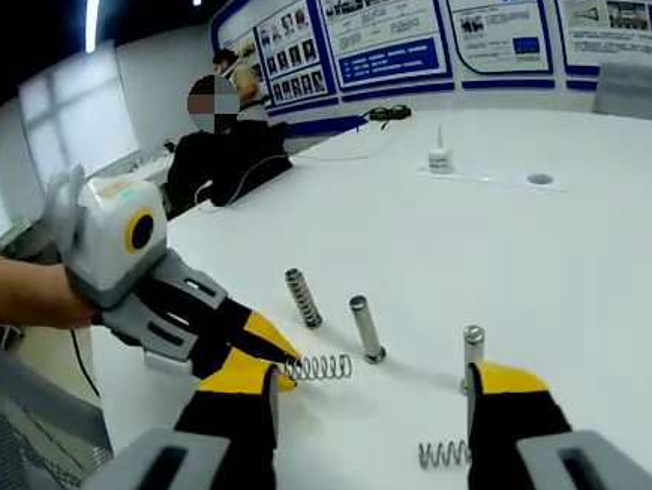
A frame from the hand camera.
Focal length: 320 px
Q: Let me know the depth of the spot at pixel 406,236. Tell me briefly.
A: Estimated at 14.4 inches.
Q: Range to the spot at pixel 349,23? Answer in a sentence.
A: Its depth is about 89.7 inches.
Q: What's the depth of the loose spring at pixel 445,453 in this frame? Tell me briefly.
A: 5.7 inches, roughly.
Q: depth from camera for the spot at pixel 348,261
Answer in a sentence.
A: The depth is 13.9 inches.
Q: closer to camera: the spot at pixel 284,397 or the spot at pixel 273,63? Answer in a sentence.
A: The nearer one is the spot at pixel 284,397.
Q: Looking at this photo, what's the depth of the spot at pixel 303,75? Answer in a sentence.
A: That's 120.4 inches.
Q: What's the distance from my viewpoint to the spot at pixel 328,379? Tell me briefly.
A: Maybe 8.8 inches.
